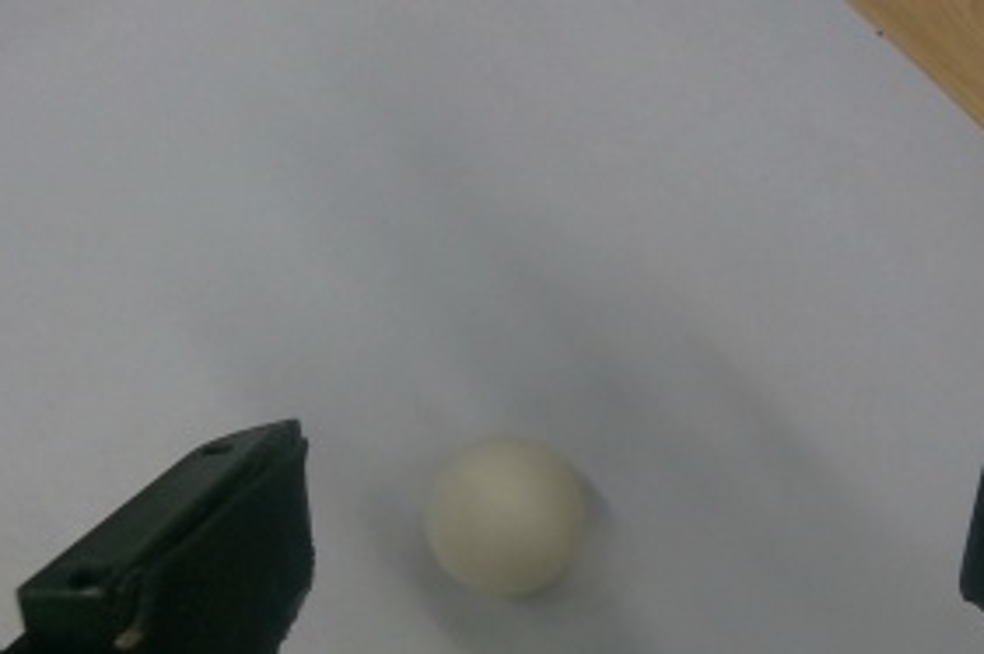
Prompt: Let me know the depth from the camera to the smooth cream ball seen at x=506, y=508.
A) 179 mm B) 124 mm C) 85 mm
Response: A)

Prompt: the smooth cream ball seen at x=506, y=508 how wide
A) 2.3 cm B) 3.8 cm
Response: B)

